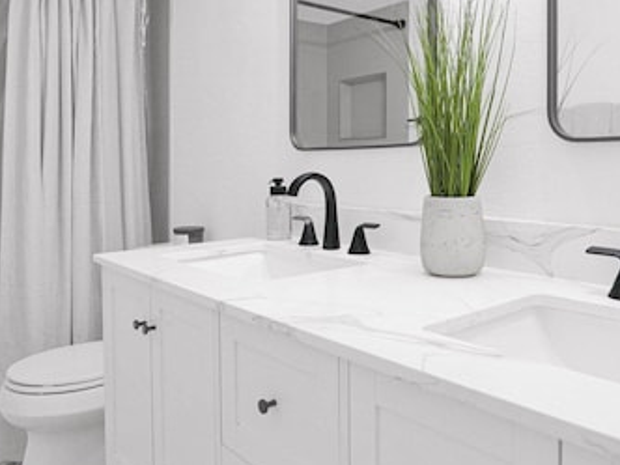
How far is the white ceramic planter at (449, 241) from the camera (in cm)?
114.6
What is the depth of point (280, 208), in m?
1.719
